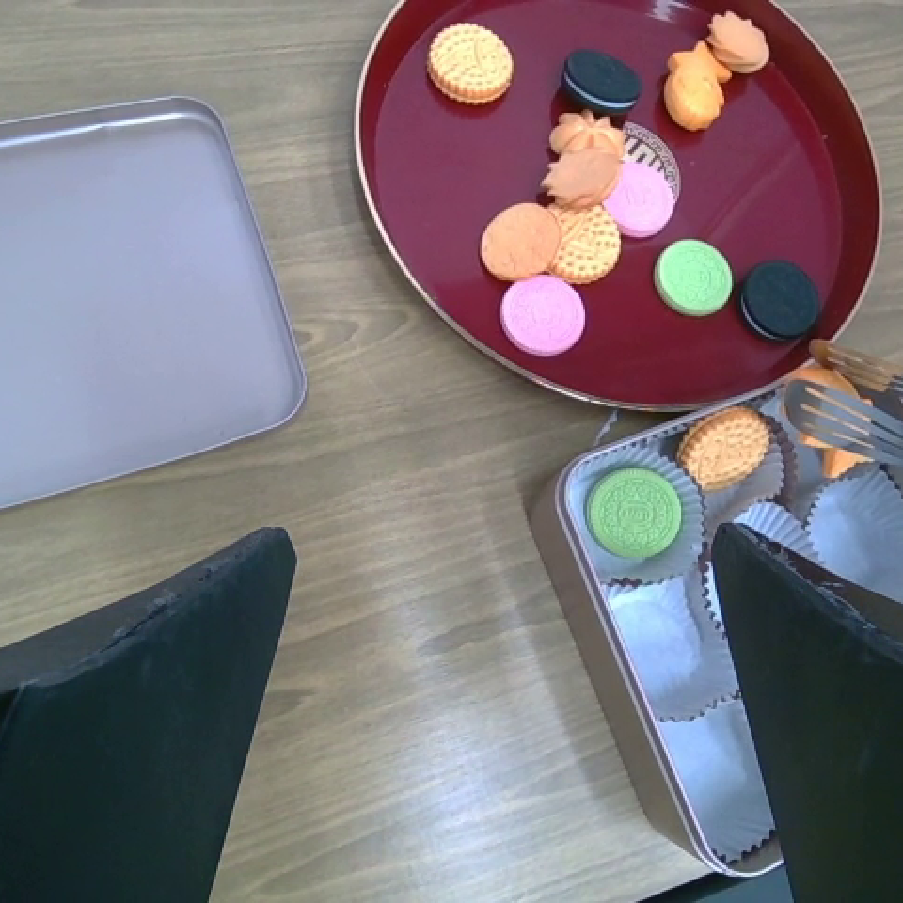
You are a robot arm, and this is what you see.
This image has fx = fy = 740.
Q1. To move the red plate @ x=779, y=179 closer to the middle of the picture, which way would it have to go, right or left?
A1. left

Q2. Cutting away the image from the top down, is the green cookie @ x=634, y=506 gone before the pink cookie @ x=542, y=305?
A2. no

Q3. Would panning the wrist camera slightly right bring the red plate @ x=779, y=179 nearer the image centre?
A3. yes

